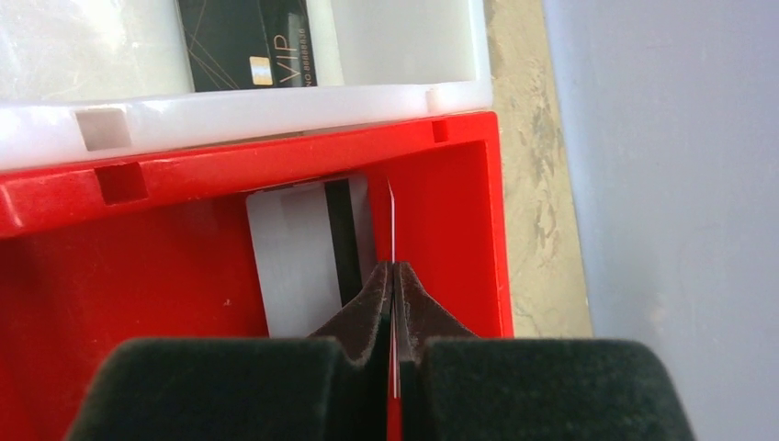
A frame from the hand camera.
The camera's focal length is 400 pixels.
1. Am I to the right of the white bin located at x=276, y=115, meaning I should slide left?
yep
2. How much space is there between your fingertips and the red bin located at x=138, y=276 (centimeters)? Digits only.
9.0
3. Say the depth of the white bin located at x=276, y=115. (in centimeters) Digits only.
9.3
